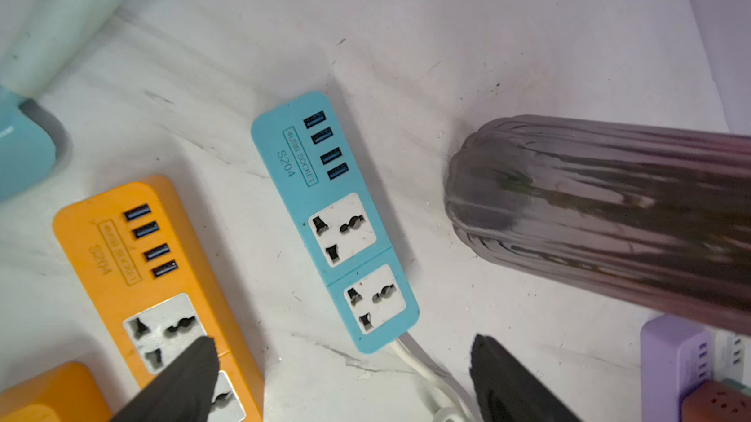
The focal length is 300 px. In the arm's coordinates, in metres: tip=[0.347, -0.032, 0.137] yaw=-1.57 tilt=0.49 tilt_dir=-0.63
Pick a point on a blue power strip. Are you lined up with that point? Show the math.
Blue power strip: pixel (334, 220)
Going straight down, the gripper lands at: (299, 246)
Error right in the picture ≈ 0.017 m
Error up in the picture ≈ 0.022 m
Picture right, in the arm's axes = (cos(yaw), sin(yaw)) = (cos(-1.57), sin(-1.57)) = (0.001, -1.000)
Picture up, in the arm's axes = (-sin(yaw), cos(yaw)) = (1.000, 0.001)
Move = error right × picture right + error up × picture up = 0.017 × (0.001, -1.000) + 0.022 × (1.000, 0.001) = (0.022, -0.017) m
New position = tip + move = (0.347, -0.032) + (0.022, -0.017) = (0.369, -0.049) m
Distance to move = √(0.022² + (-0.017)²) = 0.028 m
Lined up (within 0.02 m)? 0.028 ≥ 0.02, so no
